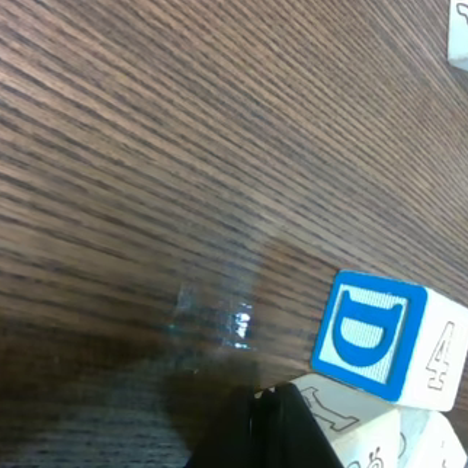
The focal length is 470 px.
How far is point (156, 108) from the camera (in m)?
0.093
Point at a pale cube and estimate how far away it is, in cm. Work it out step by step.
Location: (397, 330)
Edges: (324, 320), (463, 360)
Span in pixels = sqrt((463 - 324)^2 + (360 - 320)^2) = 145 px
Physical span: about 3.9 cm
Depth = focal length * physical span / span in pixels = 470 * 3.9 / 145 = 12.6 cm
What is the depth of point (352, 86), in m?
0.132
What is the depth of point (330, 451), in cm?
6.7
